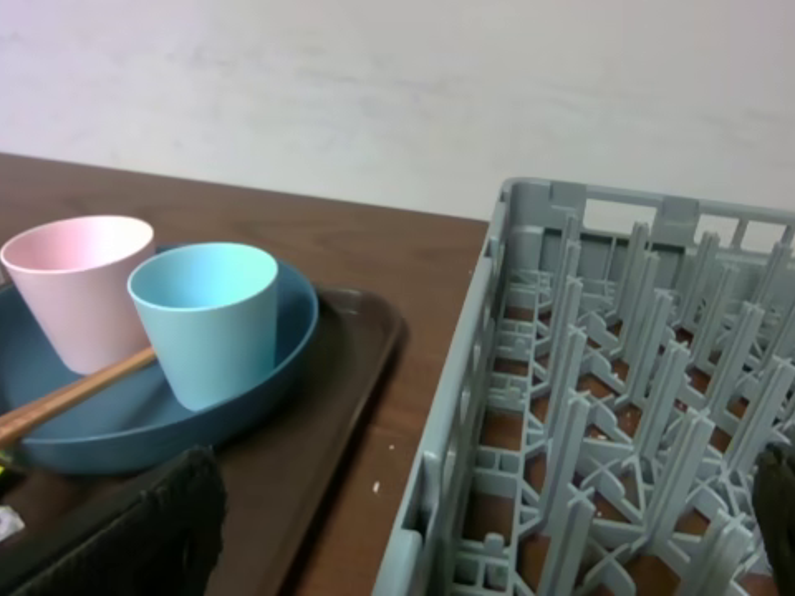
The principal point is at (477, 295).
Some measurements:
<question>How far and in which direction is the pink cup from the gripper's fingertips? Give it as x, y, z in cm using camera axes x forward, y left, z up.</question>
<answer>(19.9, 21.7, 3.9)</answer>
